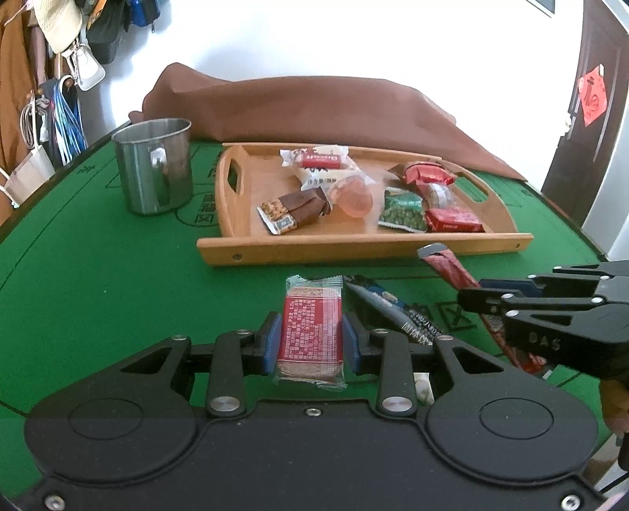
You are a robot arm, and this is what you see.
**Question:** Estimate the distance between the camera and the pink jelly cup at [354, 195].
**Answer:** around 29.2 centimeters

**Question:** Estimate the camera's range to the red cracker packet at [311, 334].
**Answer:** around 14.4 centimeters

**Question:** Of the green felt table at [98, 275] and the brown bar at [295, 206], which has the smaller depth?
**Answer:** the green felt table

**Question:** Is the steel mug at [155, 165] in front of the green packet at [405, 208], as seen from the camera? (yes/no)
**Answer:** yes

